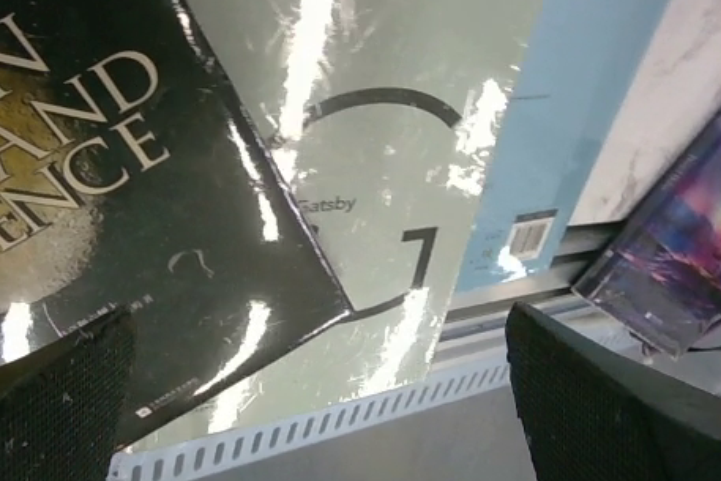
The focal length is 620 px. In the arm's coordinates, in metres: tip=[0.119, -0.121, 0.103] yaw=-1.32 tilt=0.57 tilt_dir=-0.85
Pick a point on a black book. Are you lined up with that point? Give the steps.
Black book: pixel (40, 160)
Going straight down, the gripper lands at: (227, 206)
Offset right in the image ~ -0.047 m
Offset up in the image ~ 0.027 m
Image right, in the arm's axes = (cos(yaw), sin(yaw)) = (cos(-1.32), sin(-1.32)) = (0.248, -0.969)
Image up, in the arm's axes = (-sin(yaw), cos(yaw)) = (0.969, 0.248)
Move = offset right * image right + offset up * image up = -0.047 * (0.248, -0.969) + 0.027 * (0.969, 0.248) = (0.015, 0.052) m
Goal = tip + move = (0.119, -0.121) + (0.015, 0.052) = (0.134, -0.069) m
Length of the move = sqrt(0.015**2 + 0.052**2) = 0.054 m
Lined up (within 0.02 m)? 0.054 >= 0.02, so no
